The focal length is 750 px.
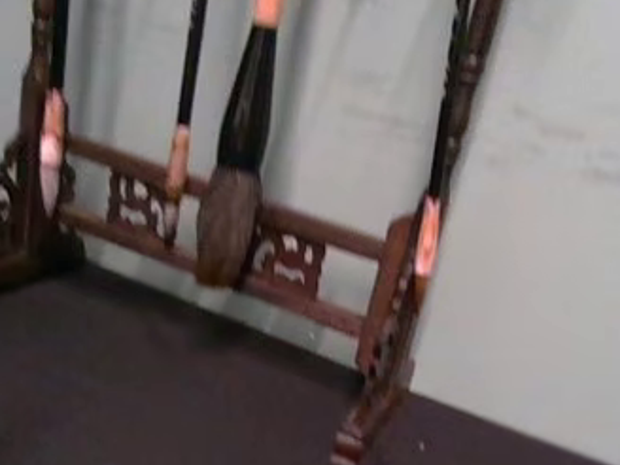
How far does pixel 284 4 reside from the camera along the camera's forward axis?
0.44 metres

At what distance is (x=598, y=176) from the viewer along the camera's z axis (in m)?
0.38

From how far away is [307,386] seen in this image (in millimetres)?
436

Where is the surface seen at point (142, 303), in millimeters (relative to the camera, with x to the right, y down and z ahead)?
(-109, 47, 497)

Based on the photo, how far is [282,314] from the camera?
48.9cm

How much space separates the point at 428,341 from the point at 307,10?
0.20 meters

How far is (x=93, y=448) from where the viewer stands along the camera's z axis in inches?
13.81

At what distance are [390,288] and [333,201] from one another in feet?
0.30

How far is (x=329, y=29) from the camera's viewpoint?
42.9 cm

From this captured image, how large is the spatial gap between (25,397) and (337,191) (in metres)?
0.20

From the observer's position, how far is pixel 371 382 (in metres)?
0.37

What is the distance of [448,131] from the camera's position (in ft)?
1.14

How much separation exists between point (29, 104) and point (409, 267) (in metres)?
0.24

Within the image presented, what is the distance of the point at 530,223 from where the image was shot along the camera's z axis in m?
0.40

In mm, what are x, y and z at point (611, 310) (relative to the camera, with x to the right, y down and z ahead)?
(163, 42, 389)

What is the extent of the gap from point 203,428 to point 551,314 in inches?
7.81

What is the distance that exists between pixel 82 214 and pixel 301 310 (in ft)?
0.50

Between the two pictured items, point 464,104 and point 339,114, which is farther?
point 339,114

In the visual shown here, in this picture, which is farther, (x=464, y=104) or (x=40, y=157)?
(x=40, y=157)

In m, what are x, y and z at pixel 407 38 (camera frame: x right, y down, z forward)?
(0.053, -0.104, 0.410)

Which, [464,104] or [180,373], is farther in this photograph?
[180,373]
